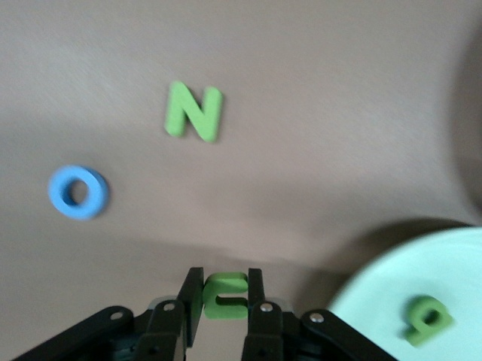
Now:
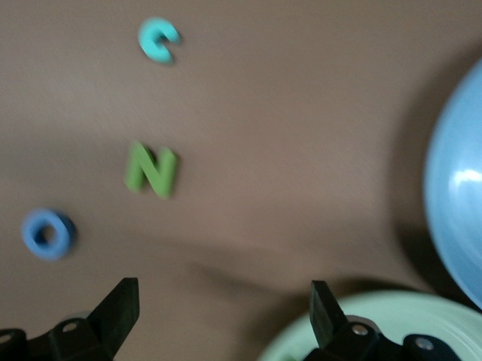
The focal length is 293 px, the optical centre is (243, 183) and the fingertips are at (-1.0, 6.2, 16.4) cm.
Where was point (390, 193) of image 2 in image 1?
[452, 128]
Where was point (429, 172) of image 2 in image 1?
out of view
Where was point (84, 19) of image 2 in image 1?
out of view
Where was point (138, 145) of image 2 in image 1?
[181, 86]
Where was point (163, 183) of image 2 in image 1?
[208, 124]
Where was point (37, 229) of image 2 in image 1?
[66, 187]
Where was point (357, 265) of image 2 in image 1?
[415, 206]
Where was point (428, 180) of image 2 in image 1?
out of view
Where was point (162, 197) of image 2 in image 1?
[208, 139]
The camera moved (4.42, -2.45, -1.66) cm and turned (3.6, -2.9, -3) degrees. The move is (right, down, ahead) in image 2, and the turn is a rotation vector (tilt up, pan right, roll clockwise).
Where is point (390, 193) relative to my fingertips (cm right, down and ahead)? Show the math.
Same point in image 1: (452, 128)
Lens distortion: small
Without the rotation = (452, 128) rotated by (-3.6, 2.9, 3) degrees = (475, 157)
Disparity in x = 475 − 390 = 85 px
Pixels from centre = 475 − 243 = 232 px
Depth = (focal length × move right − pixels from centre × move ahead) / disparity = (293 × 4.42 − 232 × (-1.66)) / 85 = (1295.06 − (-385.12)) / 85 = 1680.18 / 85 = 19.8 cm
Right of the camera = (x − centre x) × depth / focal length = (390 − 243) × 19.8 / 293 = 9.9 cm
Down from the camera = (y − centre y) × depth / focal length = (193 − 183) × 19.8 / 293 = 0.7 cm
Offset = (right, down, depth) − fingertips = (9.9, 0.7, 19.8) − (-1.0, 6.2, 16.4) = (10.9, -5.5, 3.4) cm
Is that point where the fingertips would close? no
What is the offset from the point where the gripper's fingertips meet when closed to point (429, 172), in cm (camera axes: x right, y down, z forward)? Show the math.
Same point in image 1: out of view, so can't triangulate
Depth by eye ≈ 17.6 cm
Right of the camera = (x − centre x) × depth / focal length = (429 − 243) × 17.6 / 293 = 11.2 cm
Down from the camera = (y − centre y) × depth / focal length = (172 − 183) × 17.6 / 293 = -0.7 cm
Offset = (right, down, depth) − fingertips = (11.2, -0.7, 17.6) − (-1.0, 6.2, 16.4) = (12.2, -6.9, 1.2) cm
Is that point where the fingertips would close? no
